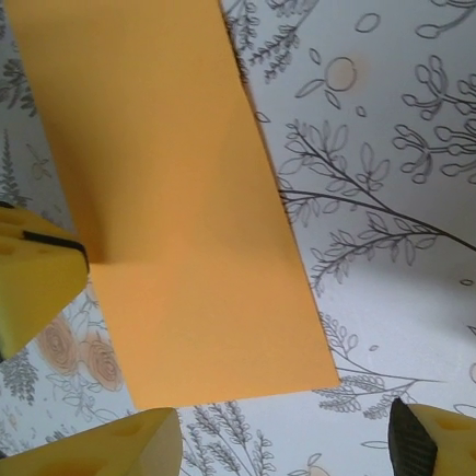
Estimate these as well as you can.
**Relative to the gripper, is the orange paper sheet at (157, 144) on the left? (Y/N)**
Y

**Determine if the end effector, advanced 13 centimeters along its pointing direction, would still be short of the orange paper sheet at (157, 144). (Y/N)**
N

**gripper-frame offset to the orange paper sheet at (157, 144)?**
left: 4.6 centimeters / up: 4.5 centimeters / forward: 8.9 centimeters

